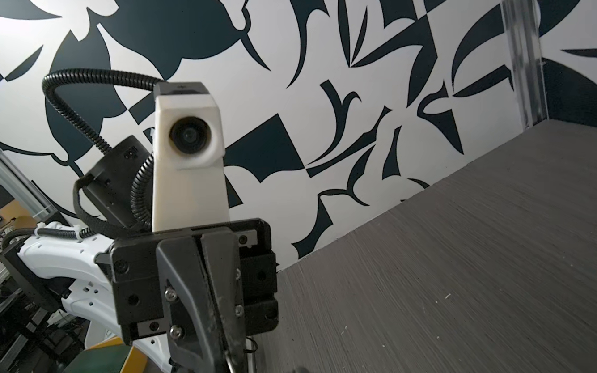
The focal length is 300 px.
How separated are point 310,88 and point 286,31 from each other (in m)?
0.11

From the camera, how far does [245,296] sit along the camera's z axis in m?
0.19

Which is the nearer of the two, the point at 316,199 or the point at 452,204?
the point at 452,204

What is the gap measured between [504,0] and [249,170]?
1.871ft

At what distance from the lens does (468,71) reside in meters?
0.72

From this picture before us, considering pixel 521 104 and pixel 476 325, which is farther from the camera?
pixel 521 104

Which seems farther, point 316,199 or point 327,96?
point 316,199

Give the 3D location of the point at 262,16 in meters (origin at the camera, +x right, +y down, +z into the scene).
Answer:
(-0.075, -0.296, 0.583)

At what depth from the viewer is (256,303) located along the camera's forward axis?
0.605 feet

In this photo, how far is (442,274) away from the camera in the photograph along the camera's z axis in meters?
0.52

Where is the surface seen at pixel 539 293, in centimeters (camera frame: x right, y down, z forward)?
(30.4, 13.2, 44.6)

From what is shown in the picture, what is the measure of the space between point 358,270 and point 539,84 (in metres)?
0.52

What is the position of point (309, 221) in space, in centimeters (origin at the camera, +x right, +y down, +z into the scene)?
(1.8, 8.5, 76.2)

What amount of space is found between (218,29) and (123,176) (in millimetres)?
447

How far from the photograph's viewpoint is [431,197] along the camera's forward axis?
68.6 cm

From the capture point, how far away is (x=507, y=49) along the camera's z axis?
0.72 m

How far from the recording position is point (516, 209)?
568 mm

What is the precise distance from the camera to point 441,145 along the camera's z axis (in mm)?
765

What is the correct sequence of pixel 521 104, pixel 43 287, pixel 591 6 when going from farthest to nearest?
pixel 521 104, pixel 591 6, pixel 43 287

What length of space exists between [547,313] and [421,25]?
504 mm

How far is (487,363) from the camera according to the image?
0.40 meters

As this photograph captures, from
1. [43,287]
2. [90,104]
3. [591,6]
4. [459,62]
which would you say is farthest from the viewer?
[459,62]
